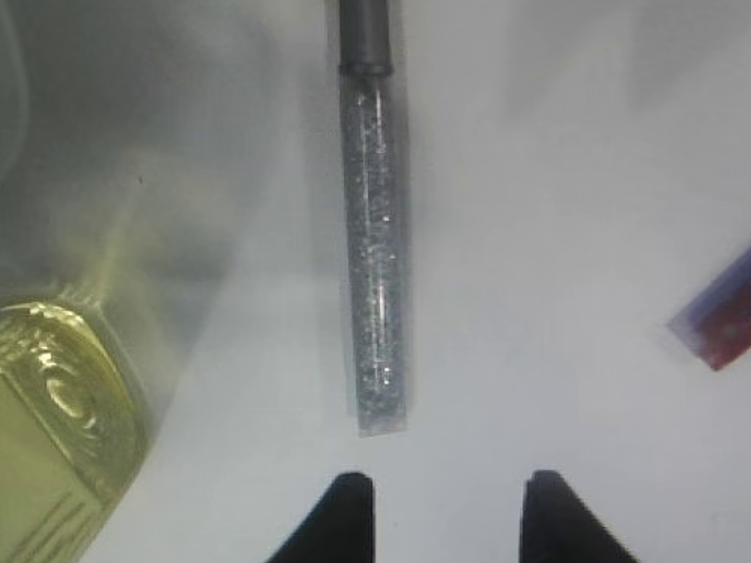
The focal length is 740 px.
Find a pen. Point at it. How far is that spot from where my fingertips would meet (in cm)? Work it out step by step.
Where the fingertips would meet: at (448, 524), depth ≈ 12.0 cm
Pen: at (371, 264), depth ≈ 20.2 cm
Forward = object depth − fingertip depth = 20.2 − 12.0 = 8.2 cm
Right of the fingertips ≈ -1.9 cm
Down from the fingertips ≈ -4.9 cm
Straight-line distance = √(forward² + right² + down²) = √(8.2² + (-1.9)² + (-4.9)²) = 9.7 cm
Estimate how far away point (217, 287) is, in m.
0.203
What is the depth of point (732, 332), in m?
0.205
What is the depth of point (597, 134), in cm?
19.6
